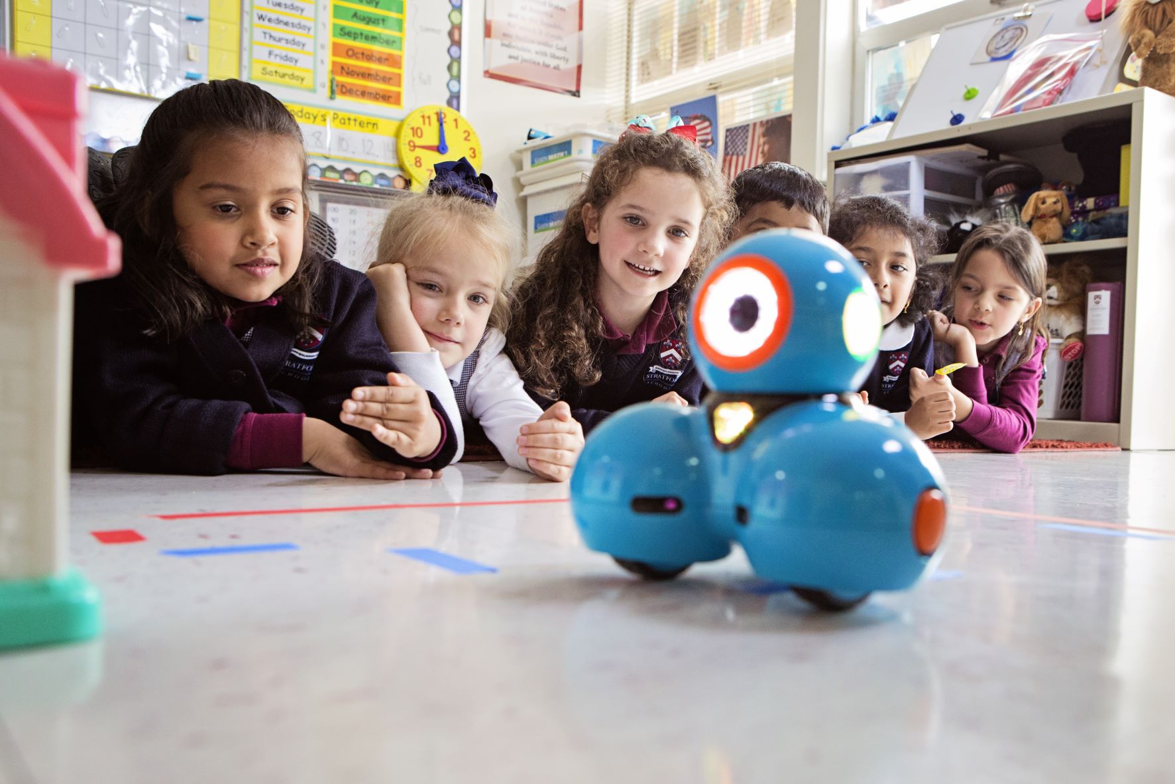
The blue robot is roughly 13.8 cm across.
The depth of the blue robot is 59.7 cm.
